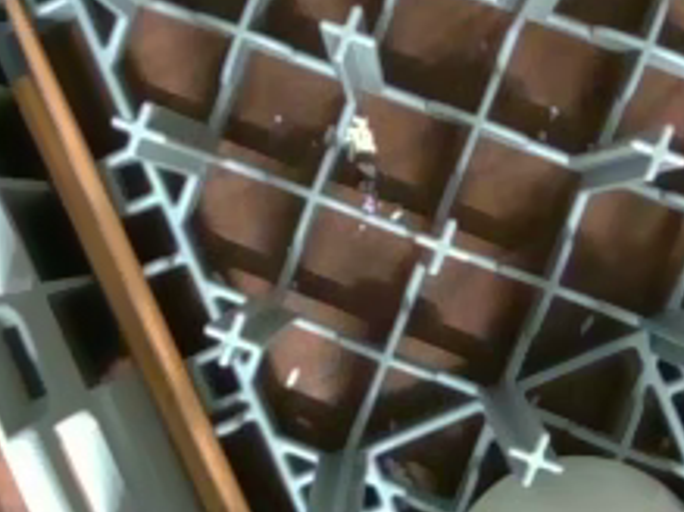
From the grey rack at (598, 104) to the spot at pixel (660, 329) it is 3 inches.
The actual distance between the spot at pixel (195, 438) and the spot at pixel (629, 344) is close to 5 inches.
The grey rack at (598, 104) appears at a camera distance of 13 inches.
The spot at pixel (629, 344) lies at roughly 12 inches from the camera.
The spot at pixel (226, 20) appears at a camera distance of 13 inches.
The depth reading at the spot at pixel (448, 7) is 13 inches.
